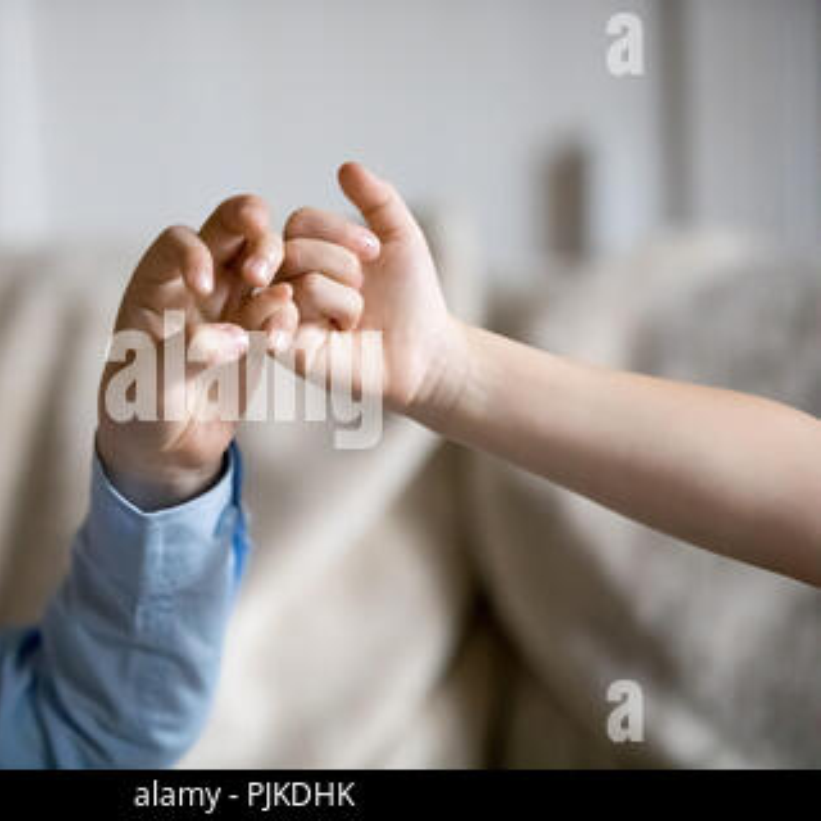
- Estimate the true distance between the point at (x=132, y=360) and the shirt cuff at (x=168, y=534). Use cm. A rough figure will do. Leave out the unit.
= 8
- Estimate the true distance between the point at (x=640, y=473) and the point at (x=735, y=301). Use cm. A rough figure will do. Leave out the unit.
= 22
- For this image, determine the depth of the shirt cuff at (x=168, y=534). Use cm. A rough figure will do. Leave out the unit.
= 65
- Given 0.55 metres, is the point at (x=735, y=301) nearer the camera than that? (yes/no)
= No
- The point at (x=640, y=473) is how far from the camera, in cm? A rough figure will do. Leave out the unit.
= 60
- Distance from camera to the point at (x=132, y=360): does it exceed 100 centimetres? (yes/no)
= No
